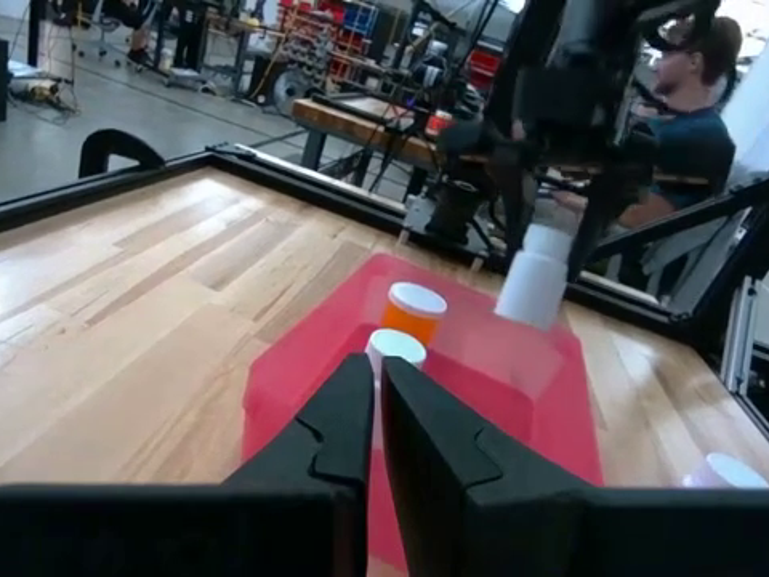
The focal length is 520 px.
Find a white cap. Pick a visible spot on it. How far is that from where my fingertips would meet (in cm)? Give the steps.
Where the fingertips would meet: pixel (382, 384), depth ≈ 11.0 cm
White cap: pixel (414, 297), depth ≈ 39.7 cm
Forward = object depth − fingertip depth = 39.7 − 11.0 = 28.7 cm
Right of the fingertips ≈ 5.1 cm
Down from the fingertips ≈ -1.6 cm
Straight-line distance = √(forward² + right² + down²) = √(28.7² + 5.1² + (-1.6)²) = 29.2 cm
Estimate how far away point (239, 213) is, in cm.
63.6
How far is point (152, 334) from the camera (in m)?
0.379
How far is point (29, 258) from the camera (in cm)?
41.6
